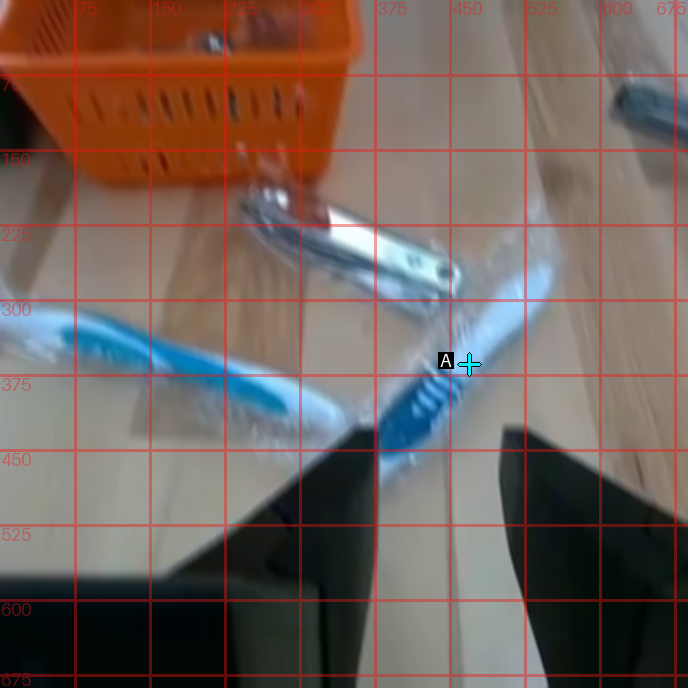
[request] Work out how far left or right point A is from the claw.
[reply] 0.015 meters to the right
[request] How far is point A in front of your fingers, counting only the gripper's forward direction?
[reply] 0.072 meters
